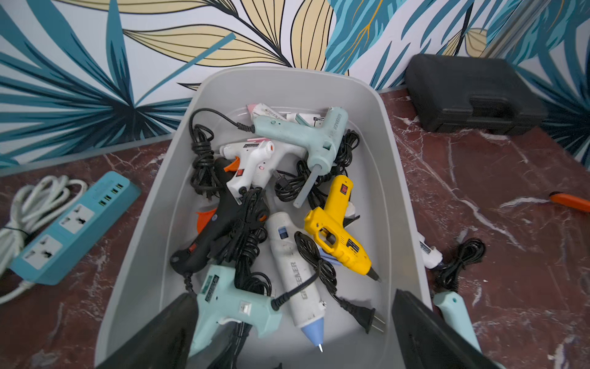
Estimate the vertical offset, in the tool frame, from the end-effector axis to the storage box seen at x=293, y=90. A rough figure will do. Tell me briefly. Just 6 centimetres up.
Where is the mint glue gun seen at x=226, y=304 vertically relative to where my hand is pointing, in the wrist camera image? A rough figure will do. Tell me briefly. Around 13 centimetres down, I think.
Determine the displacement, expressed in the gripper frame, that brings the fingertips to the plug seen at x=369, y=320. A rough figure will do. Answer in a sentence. The plug seen at x=369, y=320 is 10 centimetres to the right, 18 centimetres down and 10 centimetres forward.
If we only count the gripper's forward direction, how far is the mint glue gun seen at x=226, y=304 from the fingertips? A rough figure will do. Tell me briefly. 9 centimetres or so.
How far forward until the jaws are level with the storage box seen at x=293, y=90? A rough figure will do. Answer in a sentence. The storage box seen at x=293, y=90 is 39 centimetres ahead.
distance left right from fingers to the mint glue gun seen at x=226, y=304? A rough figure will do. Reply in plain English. For the mint glue gun seen at x=226, y=304: 8 centimetres to the left.
